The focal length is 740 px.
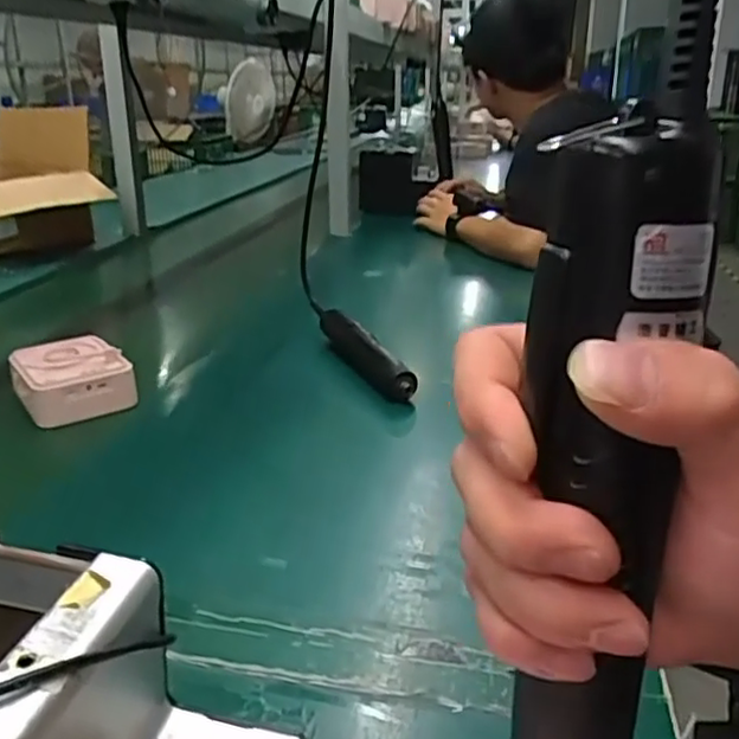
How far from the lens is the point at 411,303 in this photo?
127.6cm

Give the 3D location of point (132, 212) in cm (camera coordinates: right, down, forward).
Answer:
(-50.1, -33.1, 155.0)

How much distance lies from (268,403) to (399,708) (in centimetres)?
39.8

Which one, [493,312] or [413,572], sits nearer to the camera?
[413,572]

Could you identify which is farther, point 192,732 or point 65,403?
point 65,403

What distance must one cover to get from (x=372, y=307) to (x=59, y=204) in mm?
568

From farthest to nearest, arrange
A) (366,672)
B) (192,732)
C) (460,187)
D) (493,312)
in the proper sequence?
(460,187), (493,312), (366,672), (192,732)

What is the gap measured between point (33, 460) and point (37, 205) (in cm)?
64.4

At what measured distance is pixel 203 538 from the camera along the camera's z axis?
2.611 ft

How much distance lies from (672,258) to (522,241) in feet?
3.657

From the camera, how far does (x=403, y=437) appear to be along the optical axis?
0.739m

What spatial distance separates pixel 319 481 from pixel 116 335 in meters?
0.611

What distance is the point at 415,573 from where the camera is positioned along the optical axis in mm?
492

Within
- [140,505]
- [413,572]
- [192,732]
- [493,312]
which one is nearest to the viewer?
[192,732]

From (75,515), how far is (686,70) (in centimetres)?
75.8

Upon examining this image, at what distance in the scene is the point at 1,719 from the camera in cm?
19.9

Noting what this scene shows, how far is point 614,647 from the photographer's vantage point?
0.184m

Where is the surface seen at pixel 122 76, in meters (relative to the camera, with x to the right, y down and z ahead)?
(-0.458, -0.543, 1.355)

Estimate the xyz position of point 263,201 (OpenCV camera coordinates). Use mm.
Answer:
(-325, -514, 2251)

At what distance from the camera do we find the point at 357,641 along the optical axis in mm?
434

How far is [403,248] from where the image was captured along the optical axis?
4.561 feet

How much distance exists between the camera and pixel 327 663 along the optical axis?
417 millimetres

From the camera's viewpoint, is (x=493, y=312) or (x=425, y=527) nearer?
(x=425, y=527)
